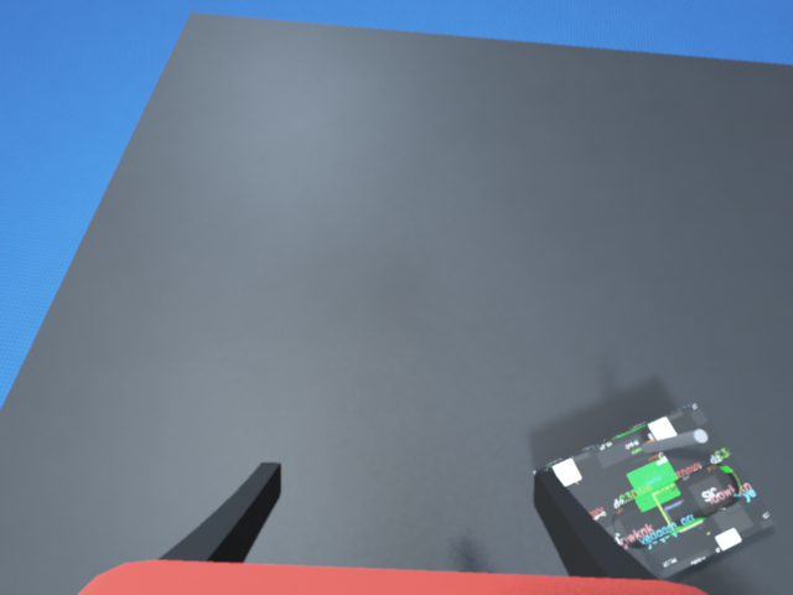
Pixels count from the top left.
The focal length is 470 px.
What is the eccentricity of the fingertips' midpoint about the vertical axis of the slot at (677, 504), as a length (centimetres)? 18.0
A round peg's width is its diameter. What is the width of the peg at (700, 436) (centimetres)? 0.7
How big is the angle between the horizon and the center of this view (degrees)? 66
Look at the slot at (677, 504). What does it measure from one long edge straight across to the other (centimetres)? 2.7
